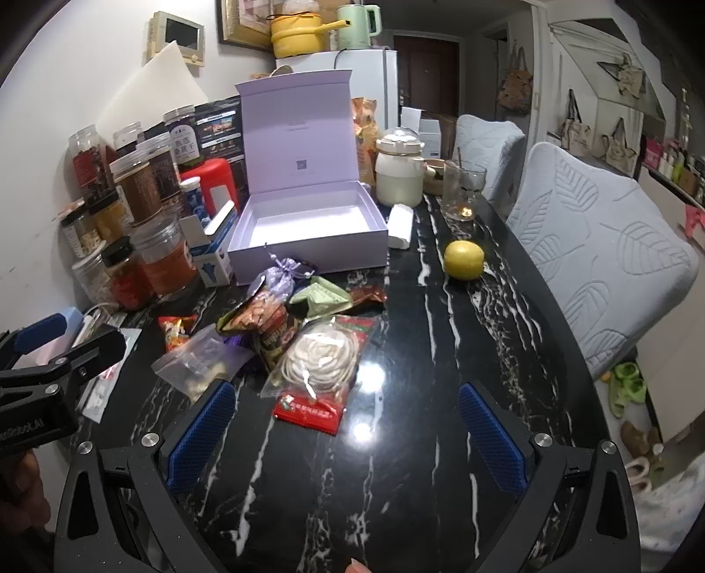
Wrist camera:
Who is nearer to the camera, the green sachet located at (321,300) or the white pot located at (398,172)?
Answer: green sachet
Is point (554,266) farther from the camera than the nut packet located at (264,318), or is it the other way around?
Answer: point (554,266)
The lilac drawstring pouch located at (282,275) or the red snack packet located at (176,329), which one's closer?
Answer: red snack packet
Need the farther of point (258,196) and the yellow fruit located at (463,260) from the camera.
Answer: point (258,196)
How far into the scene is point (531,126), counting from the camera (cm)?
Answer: 130.3
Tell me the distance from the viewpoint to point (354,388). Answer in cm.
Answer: 24.9
